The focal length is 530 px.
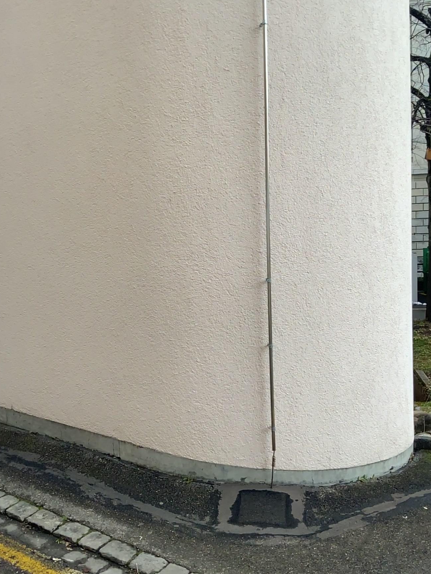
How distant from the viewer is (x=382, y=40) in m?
3.48

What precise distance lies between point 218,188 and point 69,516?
208cm

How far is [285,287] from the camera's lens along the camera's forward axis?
3.22m

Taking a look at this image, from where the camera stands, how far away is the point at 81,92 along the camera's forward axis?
3468 mm

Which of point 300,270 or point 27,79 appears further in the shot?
point 27,79

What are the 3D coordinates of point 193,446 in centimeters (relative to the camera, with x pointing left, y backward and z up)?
(14, -340, -102)

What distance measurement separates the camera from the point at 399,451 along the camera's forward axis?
3786 mm

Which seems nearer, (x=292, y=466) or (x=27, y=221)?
(x=292, y=466)

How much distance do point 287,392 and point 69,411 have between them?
161 cm

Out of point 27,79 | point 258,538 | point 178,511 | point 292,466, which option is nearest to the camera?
point 258,538

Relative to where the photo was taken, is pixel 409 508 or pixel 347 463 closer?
pixel 409 508

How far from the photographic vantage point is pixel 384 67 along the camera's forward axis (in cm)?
351

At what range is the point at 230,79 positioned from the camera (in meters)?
3.10

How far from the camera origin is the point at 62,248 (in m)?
3.72

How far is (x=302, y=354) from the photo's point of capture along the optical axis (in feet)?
10.8

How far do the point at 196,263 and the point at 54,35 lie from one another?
6.13 feet

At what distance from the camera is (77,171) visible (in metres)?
3.57

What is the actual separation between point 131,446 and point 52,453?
1.93 ft

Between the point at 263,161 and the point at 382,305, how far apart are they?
4.31 ft

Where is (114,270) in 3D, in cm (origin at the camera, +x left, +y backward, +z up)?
(67, -350, 11)

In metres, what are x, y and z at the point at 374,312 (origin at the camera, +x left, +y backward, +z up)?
(-1.08, -3.56, -0.17)

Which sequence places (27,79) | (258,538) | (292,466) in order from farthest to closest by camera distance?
(27,79) > (292,466) > (258,538)

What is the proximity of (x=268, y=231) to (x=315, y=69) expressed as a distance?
103 cm
